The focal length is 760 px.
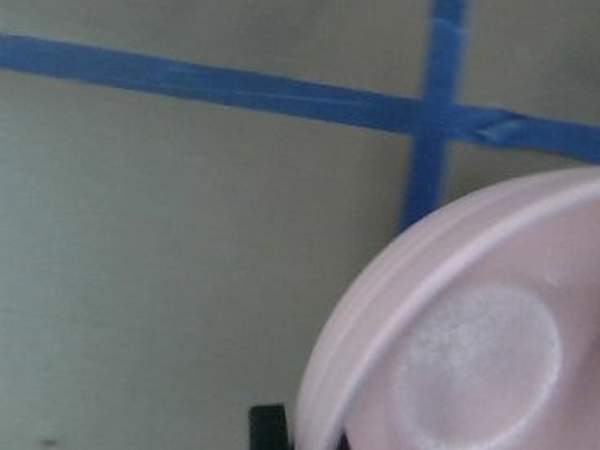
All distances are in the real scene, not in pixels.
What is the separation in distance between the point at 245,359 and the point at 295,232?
3.9 cm

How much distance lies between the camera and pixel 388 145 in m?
0.212

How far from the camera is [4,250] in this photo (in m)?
0.208

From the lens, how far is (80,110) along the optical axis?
204 millimetres

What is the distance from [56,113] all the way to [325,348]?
0.097 meters

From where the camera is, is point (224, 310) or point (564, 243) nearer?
point (564, 243)

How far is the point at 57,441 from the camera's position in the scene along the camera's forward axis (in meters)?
0.218

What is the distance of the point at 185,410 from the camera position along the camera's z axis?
21.9cm

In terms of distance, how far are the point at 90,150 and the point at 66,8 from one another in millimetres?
39

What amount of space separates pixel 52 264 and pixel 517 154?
13.3 cm

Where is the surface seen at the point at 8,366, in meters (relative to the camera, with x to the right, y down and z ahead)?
(-0.083, 0.041, 0.214)

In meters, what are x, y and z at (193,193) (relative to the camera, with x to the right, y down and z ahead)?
(-0.030, -0.009, 0.210)

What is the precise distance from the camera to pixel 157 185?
209 millimetres

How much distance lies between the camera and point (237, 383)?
0.219m

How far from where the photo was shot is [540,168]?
21.6 centimetres

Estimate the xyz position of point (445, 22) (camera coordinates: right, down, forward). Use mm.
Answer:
(40, -55, 207)

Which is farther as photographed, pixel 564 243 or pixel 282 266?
pixel 282 266

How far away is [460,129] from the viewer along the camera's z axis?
21.2cm

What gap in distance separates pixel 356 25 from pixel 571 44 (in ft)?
0.193
